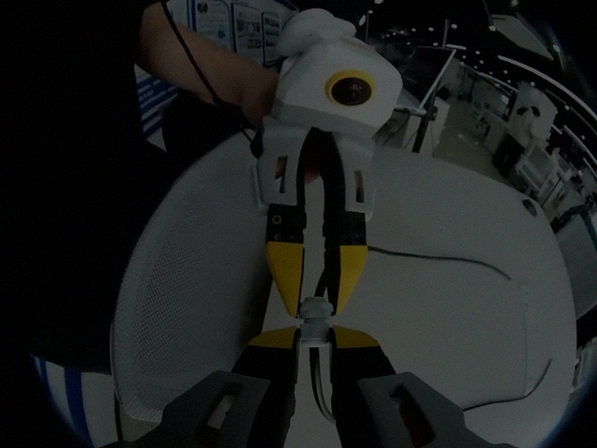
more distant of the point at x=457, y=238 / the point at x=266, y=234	the point at x=457, y=238
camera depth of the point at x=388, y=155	514mm
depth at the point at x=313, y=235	349mm
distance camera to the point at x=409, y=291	283mm
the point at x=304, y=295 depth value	285mm
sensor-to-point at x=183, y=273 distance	212mm
